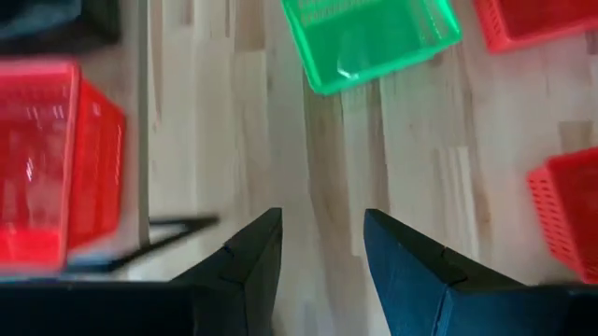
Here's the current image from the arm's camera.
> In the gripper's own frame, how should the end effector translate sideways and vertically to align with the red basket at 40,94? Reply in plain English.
Move 18.6 cm to the left and 3.5 cm up.
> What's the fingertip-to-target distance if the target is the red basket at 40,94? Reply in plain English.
Something like 21.9 cm.
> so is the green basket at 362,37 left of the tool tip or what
Nope
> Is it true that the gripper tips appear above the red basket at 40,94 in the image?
Nope.
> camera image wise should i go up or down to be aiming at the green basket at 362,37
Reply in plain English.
Nudge it up.
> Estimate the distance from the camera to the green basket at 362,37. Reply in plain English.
The depth is 35.6 cm.
